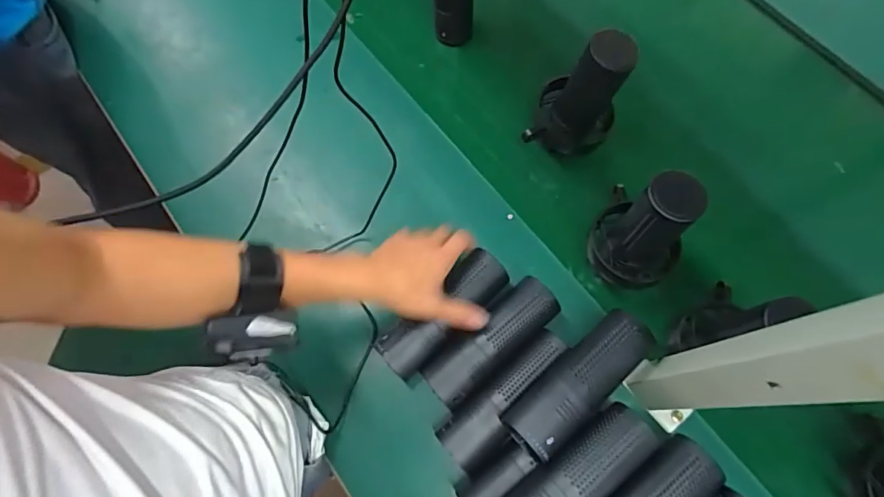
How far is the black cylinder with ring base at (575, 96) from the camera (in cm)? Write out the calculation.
Opposite edges: (615, 29), (557, 155)
True size: about 15.8 cm
Size in the image = sqrt((615 - 557)^2 + (155 - 29)^2) = 139 px
Focal length: about 480 px
Distance = focal length * true size / size in the image = 480 * 15.8 / 139 = 54.6 cm
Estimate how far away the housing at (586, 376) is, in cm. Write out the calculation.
Opposite edges: (640, 323), (523, 441)
True size: about 16.1 cm
Size in the image = sqrt((640 - 523)^2 + (441 - 323)^2) = 166 px
Distance = focal length * true size / size in the image = 480 * 16.1 / 166 = 46.6 cm
